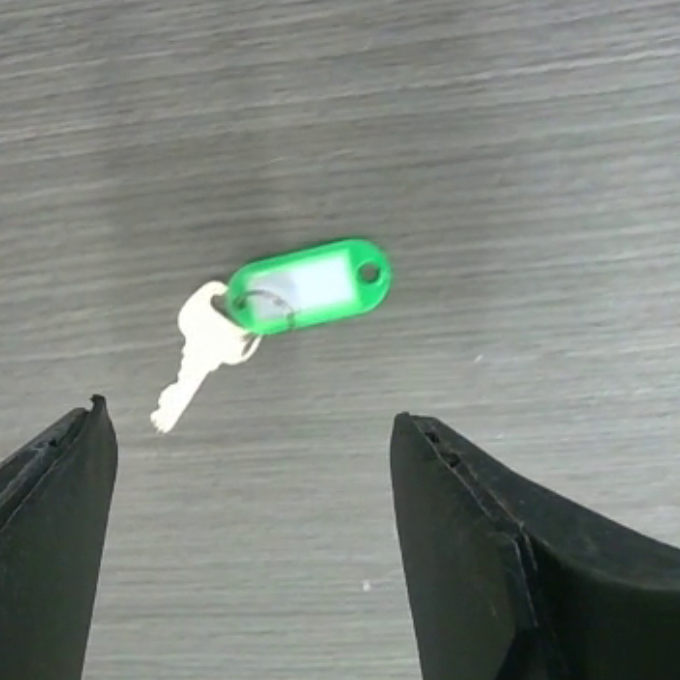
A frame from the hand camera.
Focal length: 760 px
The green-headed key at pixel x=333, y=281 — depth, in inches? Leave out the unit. 8.8
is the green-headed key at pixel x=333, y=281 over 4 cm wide no
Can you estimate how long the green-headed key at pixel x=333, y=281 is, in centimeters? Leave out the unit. 5.1
